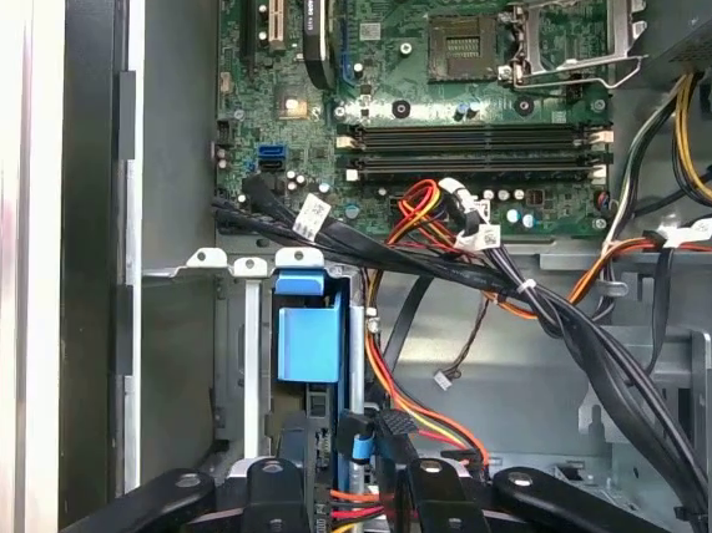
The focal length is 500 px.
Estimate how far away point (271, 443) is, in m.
0.184
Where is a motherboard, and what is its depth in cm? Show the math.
Position in the image: (368, 52)
Edge pixels: (218, 90), (607, 90)
Span in pixels = 607 − 218 = 389 px
Physical span ≈ 24.2 cm
Distance from the camera = focal length × physical span ÷ span in pixels = 500 × 24.2 ÷ 389 = 31.1 cm
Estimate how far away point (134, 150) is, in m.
0.175
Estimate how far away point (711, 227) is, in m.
0.212
